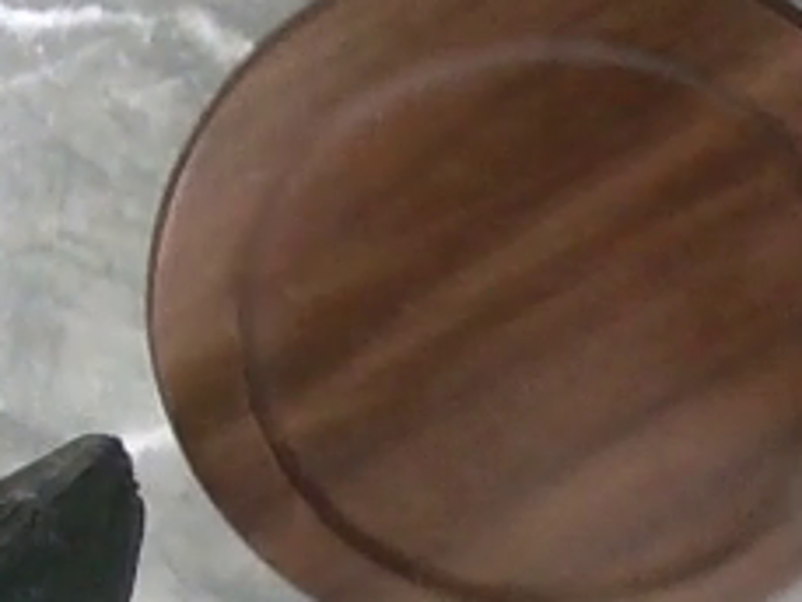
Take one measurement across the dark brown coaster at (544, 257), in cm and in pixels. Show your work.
Actual size ≈ 8.9 cm
Opposite edges: (303, 591), (782, 1)
Size in pixels = √((782 − 303)² + (591 − 1)²) = 760 px
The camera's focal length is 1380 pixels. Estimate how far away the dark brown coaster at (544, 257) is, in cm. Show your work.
Distance = focal length × actual size / size in pixels = 1380 × 8.9 / 760 = 16.2 cm
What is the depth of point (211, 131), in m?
0.15
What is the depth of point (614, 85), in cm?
14.4
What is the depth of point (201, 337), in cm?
15.6
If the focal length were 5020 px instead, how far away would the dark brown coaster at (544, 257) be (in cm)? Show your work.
Distance = focal length × actual size / size in pixels = 5020 × 8.9 / 760 = 58.8 cm
